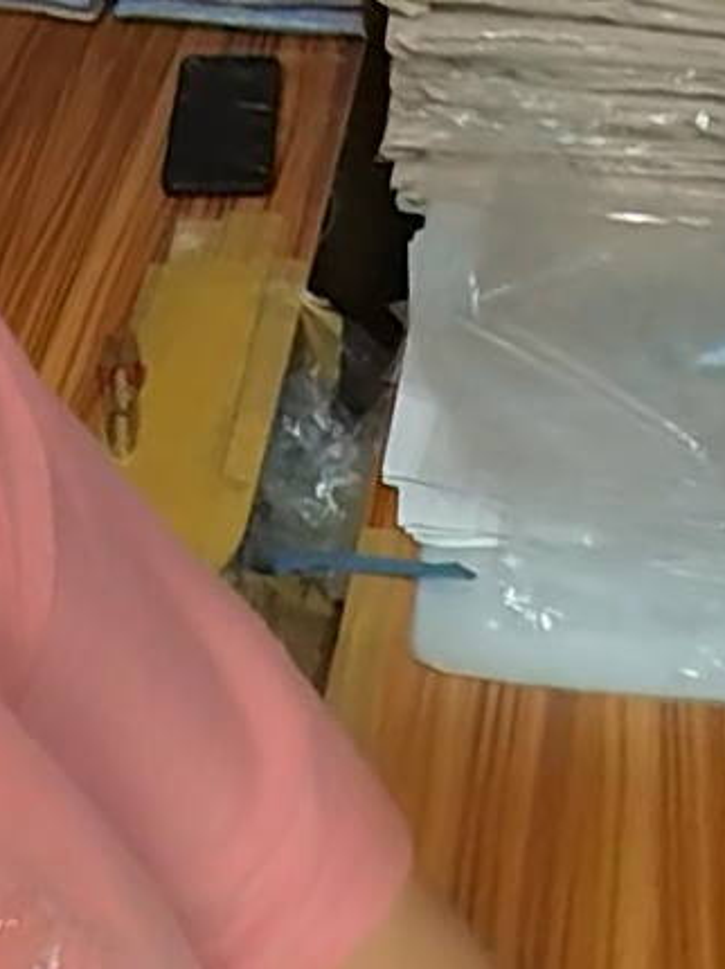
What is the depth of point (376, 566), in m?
0.673
